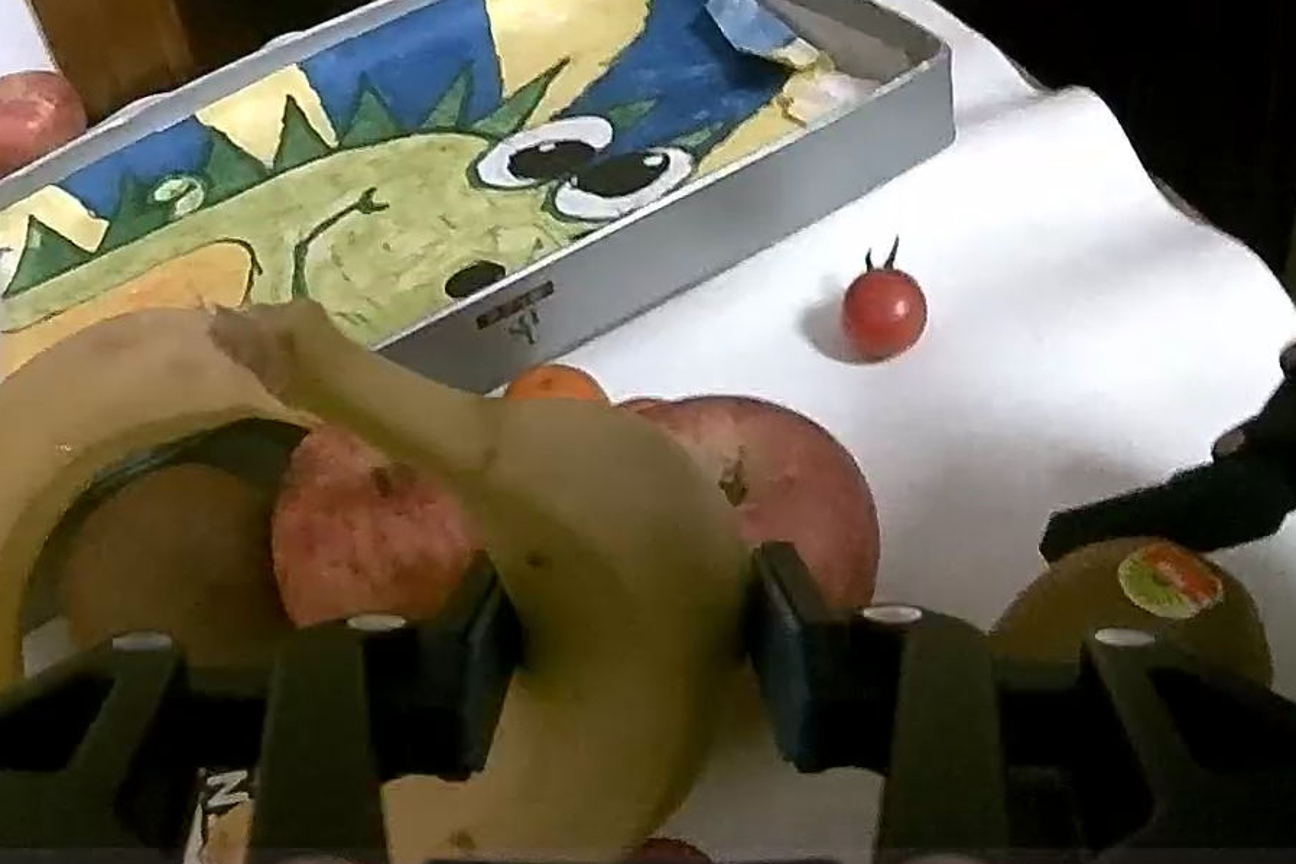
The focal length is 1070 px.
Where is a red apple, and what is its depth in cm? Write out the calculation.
Pixel: (793, 487)
Opposite edges: (706, 396), (875, 580)
Span in the image = √((875 - 706)² + (580 - 396)²) = 250 px
Actual span ≈ 5.2 cm
Depth = focal length × actual span / span in the image = 1070 × 5.2 / 250 = 22.3 cm
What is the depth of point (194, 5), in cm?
58.8
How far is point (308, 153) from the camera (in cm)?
45.4
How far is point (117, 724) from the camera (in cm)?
7.8
